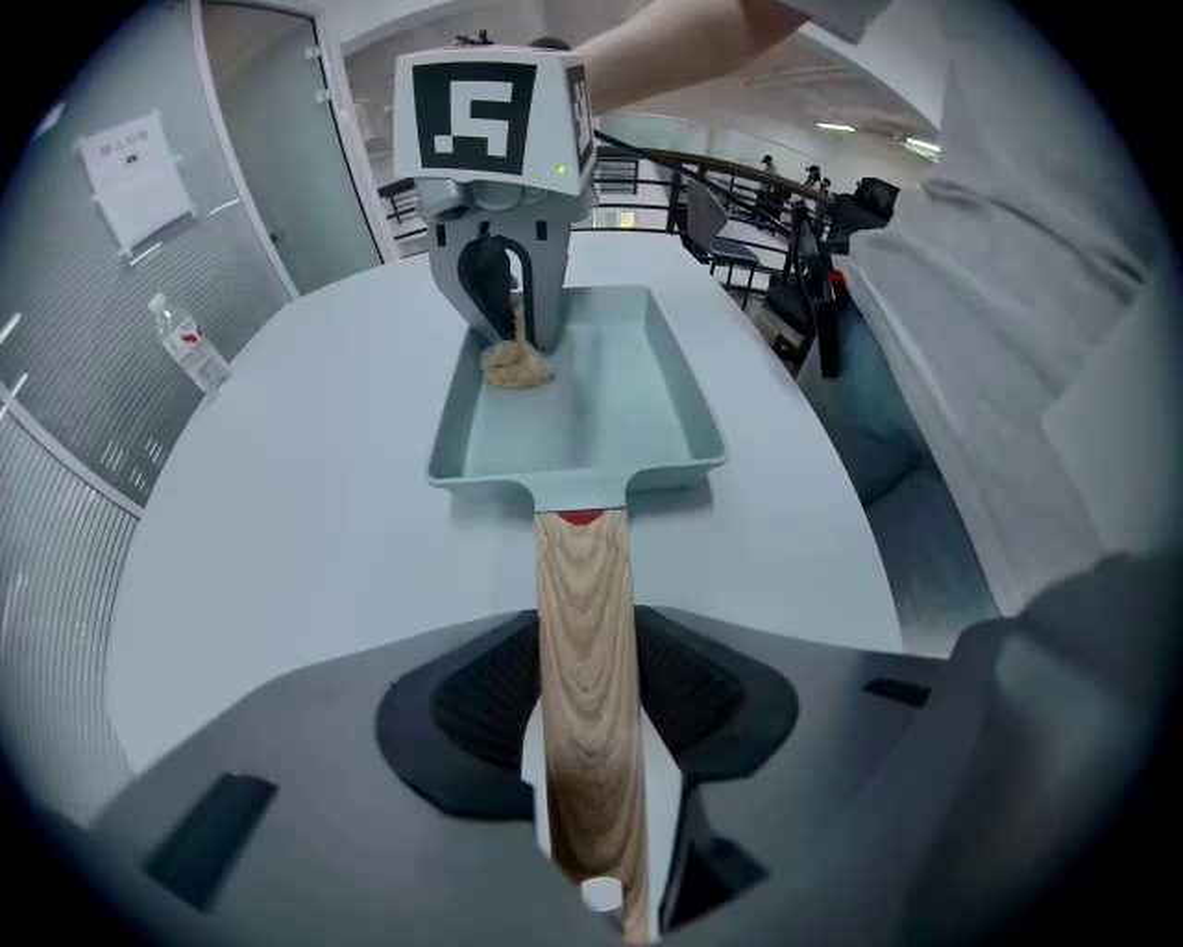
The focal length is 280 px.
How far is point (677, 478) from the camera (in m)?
0.133
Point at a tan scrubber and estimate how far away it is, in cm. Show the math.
Location: (514, 363)
Edge pixels: (483, 364), (529, 343)
Span in the image = √((529 - 483)² + (364 - 343)²) = 51 px
Real span ≈ 3.8 cm
Distance = focal length · real span / span in the image = 280 · 3.8 / 51 = 20.9 cm
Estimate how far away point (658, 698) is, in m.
0.074
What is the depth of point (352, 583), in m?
0.133
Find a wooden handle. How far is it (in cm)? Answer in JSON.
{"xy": [585, 574], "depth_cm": 10.2}
